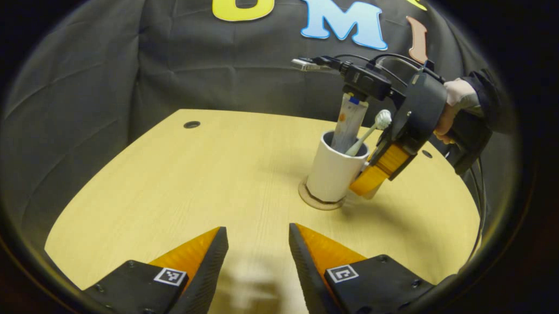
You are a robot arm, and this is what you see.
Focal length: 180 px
d(the light wooden table at column 190, row 189, the white cup at column 334, row 172): 0.262 m.
depth to the round coaster at column 314, row 203: 0.310 m.
camera-nearest of the white cup at column 334, row 172 and the point at column 190, row 76: The white cup at column 334, row 172.
which nearer the toothpaste tube at column 350, row 121 or the point at column 379, row 198: The toothpaste tube at column 350, row 121.
d(the point at column 125, row 151, the toothpaste tube at column 350, row 121): 0.565 m.
the point at column 190, row 76 → the round coaster at column 314, row 203 length: 0.762 m.
the light wooden table at column 190, row 189 depth from viewpoint: 0.297 m.
the point at column 121, row 209 to the point at column 300, row 230 dist: 0.329 m.
